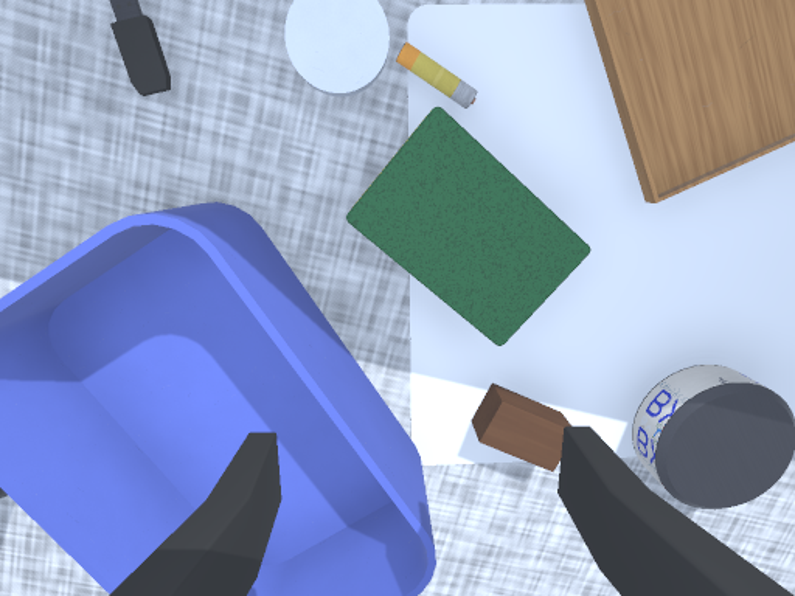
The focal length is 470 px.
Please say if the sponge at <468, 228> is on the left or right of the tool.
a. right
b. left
a

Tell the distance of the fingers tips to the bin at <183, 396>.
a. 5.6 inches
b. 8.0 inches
b

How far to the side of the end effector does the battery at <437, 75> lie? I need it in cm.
1.8 centimetres to the right

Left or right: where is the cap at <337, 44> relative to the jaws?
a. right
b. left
b

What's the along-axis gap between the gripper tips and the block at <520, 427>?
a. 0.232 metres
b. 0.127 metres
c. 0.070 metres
b

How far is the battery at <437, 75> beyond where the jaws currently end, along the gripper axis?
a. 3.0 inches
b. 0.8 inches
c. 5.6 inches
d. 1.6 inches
c

